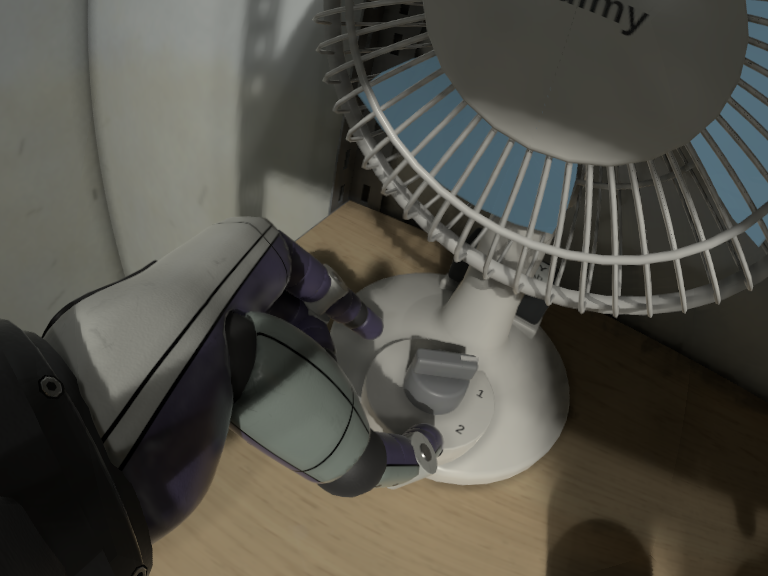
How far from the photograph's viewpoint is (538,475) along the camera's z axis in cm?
20.5

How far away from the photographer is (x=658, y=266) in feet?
0.982

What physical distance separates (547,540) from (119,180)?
78.4 cm

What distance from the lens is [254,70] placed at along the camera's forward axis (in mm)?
366

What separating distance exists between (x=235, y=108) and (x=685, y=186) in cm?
45.1

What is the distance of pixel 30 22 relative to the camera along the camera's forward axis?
32.3 cm

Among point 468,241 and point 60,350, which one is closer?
point 60,350

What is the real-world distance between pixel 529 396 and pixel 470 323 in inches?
2.43

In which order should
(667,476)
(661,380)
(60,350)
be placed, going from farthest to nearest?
1. (661,380)
2. (667,476)
3. (60,350)

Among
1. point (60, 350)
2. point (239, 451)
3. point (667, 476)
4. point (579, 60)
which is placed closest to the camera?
point (60, 350)

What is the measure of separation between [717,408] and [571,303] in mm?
295

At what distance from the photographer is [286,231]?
1.558ft

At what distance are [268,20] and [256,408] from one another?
0.399 metres

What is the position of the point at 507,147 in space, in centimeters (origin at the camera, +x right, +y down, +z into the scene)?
(3.2, -3.6, 9.3)

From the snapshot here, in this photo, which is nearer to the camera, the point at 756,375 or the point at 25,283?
the point at 756,375

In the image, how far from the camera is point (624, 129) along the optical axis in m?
0.073

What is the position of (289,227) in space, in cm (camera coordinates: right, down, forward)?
(-11.5, -7.4, 46.9)

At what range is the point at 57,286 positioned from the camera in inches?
23.70

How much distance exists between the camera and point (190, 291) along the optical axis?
7.3cm

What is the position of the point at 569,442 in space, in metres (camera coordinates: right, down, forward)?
(0.122, 0.102, 0.226)

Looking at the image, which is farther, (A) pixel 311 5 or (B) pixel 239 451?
(A) pixel 311 5

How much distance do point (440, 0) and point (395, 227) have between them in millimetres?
297

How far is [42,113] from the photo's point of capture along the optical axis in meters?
0.431
